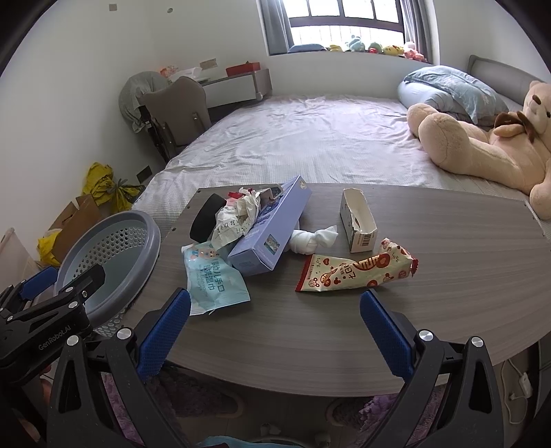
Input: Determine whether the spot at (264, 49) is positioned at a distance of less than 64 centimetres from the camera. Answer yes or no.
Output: no
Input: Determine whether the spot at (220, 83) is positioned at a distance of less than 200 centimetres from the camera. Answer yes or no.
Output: yes
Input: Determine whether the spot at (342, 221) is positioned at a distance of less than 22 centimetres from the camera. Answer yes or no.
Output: no
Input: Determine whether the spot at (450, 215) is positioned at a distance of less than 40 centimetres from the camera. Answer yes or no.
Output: yes
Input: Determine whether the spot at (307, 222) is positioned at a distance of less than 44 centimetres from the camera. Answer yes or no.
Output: yes
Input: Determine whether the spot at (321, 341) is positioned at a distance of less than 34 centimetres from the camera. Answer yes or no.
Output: yes
